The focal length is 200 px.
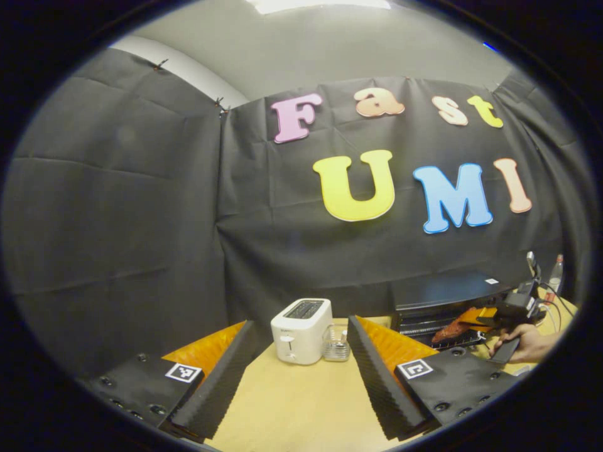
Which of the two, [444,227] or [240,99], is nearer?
[444,227]

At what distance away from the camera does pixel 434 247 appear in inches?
27.15

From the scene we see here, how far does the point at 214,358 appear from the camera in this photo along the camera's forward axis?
3.14 inches

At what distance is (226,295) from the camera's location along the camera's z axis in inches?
34.25

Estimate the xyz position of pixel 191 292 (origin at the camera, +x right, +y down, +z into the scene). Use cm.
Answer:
(-43.7, 29.9, 67.3)

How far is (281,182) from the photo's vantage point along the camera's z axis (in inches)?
36.74

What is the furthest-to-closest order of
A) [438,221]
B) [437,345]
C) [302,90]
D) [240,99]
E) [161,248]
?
[240,99]
[302,90]
[438,221]
[161,248]
[437,345]

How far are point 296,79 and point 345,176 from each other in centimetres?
221.6

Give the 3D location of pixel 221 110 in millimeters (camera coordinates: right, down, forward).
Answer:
(-590, -991, 1184)

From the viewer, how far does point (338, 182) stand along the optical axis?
84.7 centimetres

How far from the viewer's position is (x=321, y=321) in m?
0.50

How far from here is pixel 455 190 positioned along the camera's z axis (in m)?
0.68

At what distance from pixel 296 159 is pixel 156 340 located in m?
1.08

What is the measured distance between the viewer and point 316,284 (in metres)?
0.81

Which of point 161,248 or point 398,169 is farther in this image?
point 398,169

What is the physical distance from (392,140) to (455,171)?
0.34m

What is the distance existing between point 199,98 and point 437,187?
153.2cm

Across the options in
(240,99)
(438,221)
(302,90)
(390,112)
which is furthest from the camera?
(240,99)

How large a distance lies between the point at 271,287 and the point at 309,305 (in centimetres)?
32.7

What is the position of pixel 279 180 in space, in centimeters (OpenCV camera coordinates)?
(-10.3, -24.9, 93.8)

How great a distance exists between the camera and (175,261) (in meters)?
0.65

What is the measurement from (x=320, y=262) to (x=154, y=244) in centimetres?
66.6

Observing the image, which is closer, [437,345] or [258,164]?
[437,345]
